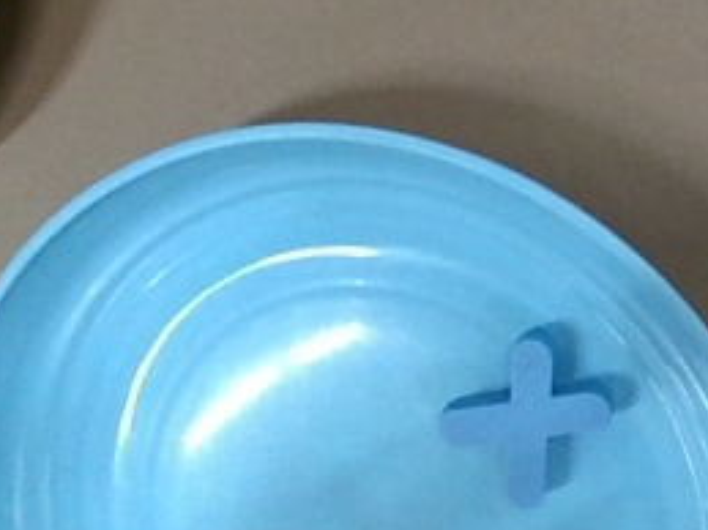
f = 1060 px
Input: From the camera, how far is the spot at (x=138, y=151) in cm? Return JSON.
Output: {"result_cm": 26.1}
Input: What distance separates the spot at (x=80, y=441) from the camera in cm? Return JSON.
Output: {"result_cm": 27.8}
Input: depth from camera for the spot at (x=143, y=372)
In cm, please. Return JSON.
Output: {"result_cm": 26.9}
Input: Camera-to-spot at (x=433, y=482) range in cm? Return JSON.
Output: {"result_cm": 24.5}
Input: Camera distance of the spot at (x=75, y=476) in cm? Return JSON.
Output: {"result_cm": 28.1}
